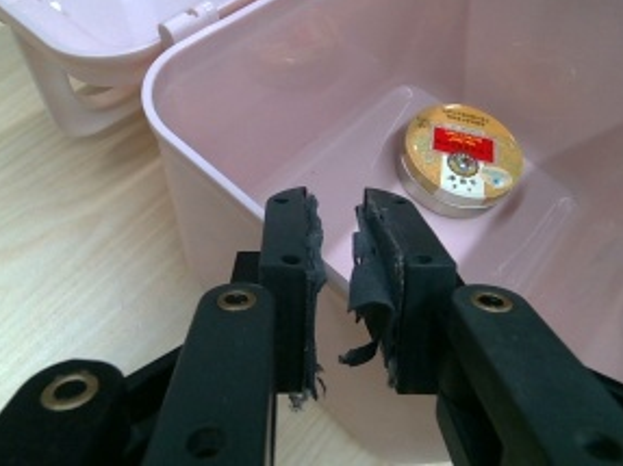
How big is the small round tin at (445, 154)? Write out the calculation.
Real size ≈ 6.6 cm
Endpoints: (405, 134), (512, 188)
Size in pixels = √((512 - 405)² + (188 - 134)²) = 120 px
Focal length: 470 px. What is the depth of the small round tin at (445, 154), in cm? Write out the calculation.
Depth = focal length · real size / size in pixels = 470 · 6.6 / 120 = 25.9 cm
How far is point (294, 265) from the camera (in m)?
0.080
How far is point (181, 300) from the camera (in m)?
0.236
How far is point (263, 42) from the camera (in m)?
0.182
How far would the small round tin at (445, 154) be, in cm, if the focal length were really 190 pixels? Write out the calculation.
Depth = focal length · real size / size in pixels = 190 · 6.6 / 120 = 10.4 cm
